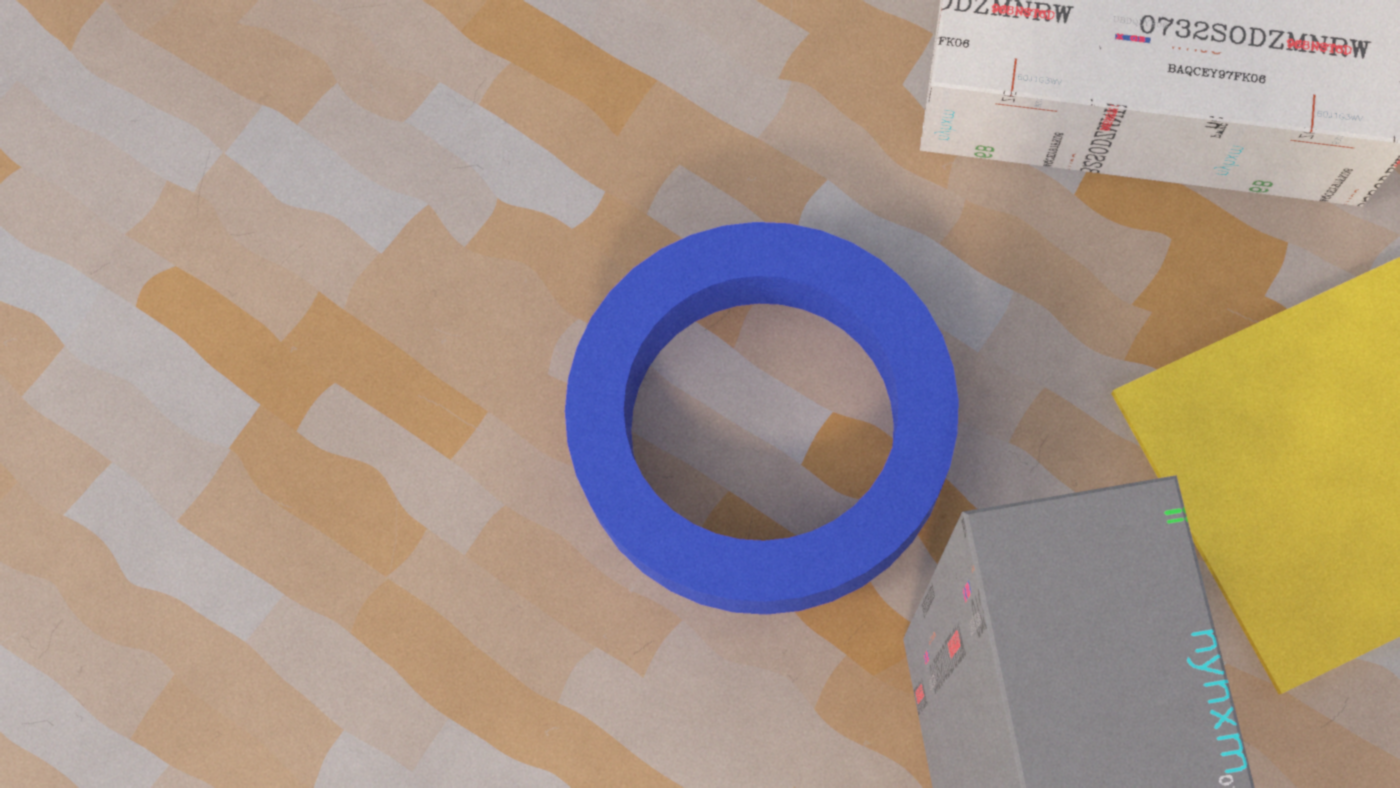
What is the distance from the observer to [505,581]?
480 millimetres

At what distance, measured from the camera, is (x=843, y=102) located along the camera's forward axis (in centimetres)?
51.6

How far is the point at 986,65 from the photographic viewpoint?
1.533ft

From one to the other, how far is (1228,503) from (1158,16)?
13.7 centimetres

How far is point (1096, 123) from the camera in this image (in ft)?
1.553

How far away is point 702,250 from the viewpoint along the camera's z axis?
1.572ft

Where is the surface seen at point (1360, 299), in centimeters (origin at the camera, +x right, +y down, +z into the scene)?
(19.1, -2.7, 48.6)

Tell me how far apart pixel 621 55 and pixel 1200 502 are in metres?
0.220

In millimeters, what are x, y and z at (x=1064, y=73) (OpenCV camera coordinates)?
(101, -89, 465)

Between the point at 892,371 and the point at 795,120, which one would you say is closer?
the point at 892,371

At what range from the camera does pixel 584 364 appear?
472mm

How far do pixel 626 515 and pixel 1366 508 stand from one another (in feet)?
0.676

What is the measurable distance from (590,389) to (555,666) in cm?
7.8

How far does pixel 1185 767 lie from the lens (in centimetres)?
29.1

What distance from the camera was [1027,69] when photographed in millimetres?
466

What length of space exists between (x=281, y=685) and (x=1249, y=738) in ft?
0.880

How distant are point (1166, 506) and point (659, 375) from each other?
21.6 cm

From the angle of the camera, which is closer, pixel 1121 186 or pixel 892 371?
pixel 892 371

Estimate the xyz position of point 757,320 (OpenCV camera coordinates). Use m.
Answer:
(0.017, -0.022, 0.498)

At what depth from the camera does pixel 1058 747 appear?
0.960 ft
